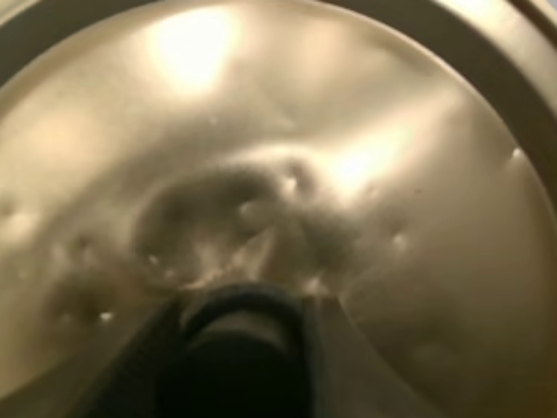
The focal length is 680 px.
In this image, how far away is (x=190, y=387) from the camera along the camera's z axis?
0.113m

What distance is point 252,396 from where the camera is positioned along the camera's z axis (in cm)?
11.3

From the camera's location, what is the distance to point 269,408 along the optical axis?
4.42 inches

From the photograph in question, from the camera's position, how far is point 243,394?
0.369ft

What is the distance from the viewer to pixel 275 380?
0.112m
